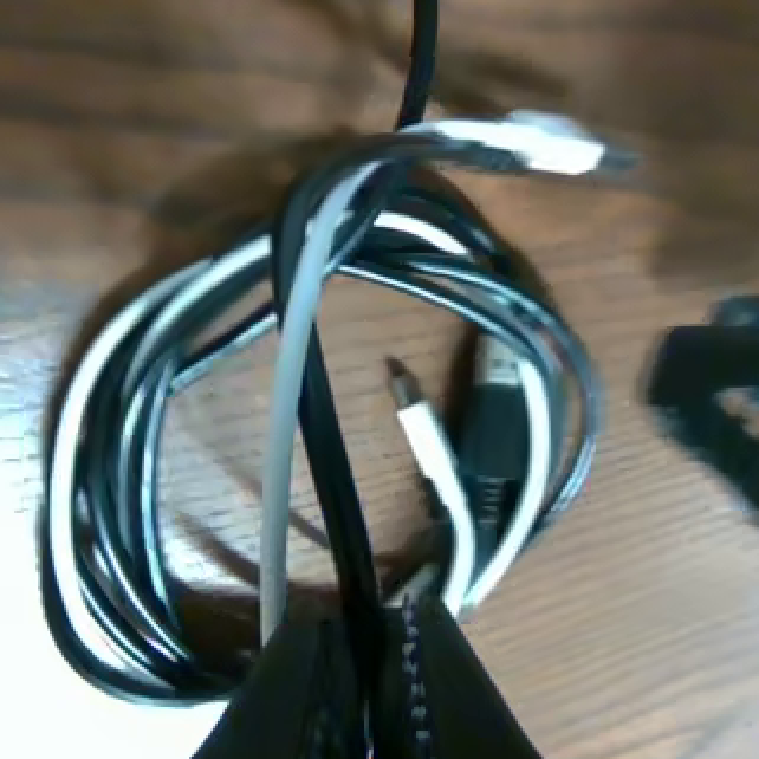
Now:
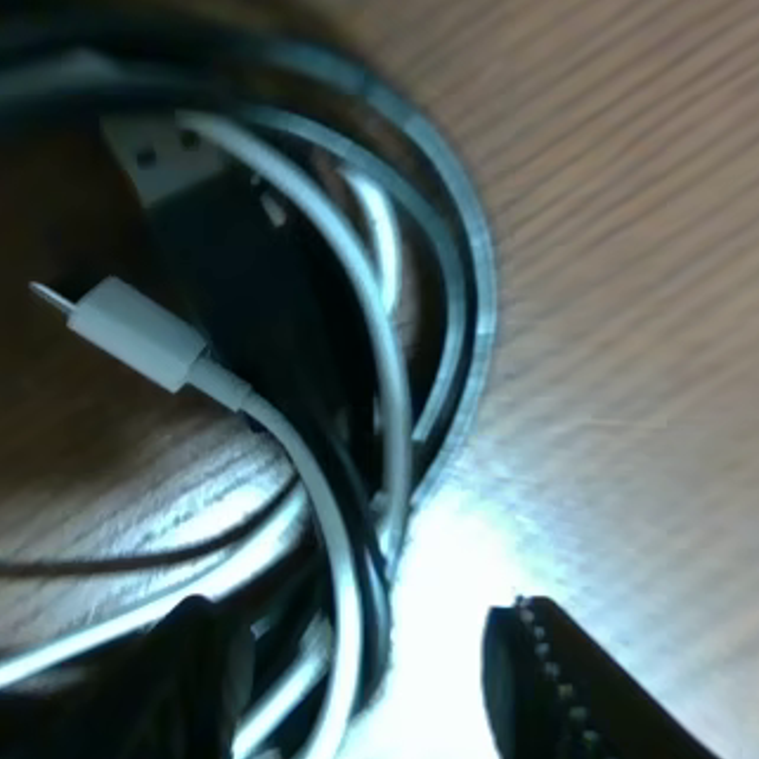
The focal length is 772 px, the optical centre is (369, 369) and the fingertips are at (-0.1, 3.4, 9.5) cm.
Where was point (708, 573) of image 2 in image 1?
[611, 697]
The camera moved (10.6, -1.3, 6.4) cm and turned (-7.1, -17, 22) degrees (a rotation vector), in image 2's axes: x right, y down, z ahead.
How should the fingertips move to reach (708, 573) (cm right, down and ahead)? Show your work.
In image 1: (611, 697)
Lens distortion: small
Corrected for the turn = (611, 697) rotated by (7.1, 17, -22) degrees = (986, 463)
Disparity in x = 986 - 708 = 278 px
Pixels from centre = 986 - 369 = 617 px
Depth = (focal length × move right - pixels from centre × move ahead) / disparity = (772 × 10.6 - 617 × 6.4) / 278 = (8183.2 - 3948.8) / 278 = 4234.4 / 278 = 15.2 cm
Right of the camera = (x - centre x) × depth / focal length = (708 - 369) × 15.2 / 772 = 6.7 cm
Down from the camera = (y - centre y) × depth / focal length = (573 - 369) × 15.2 / 772 = 4.0 cm
From the fingertips = (right, down, depth) - fingertips = (6.7, 4.0, 15.2) - (-0.1, 3.4, 9.5) = (6.8, 0.6, 5.7) cm
If I closed now, would that point be between the fingertips? no
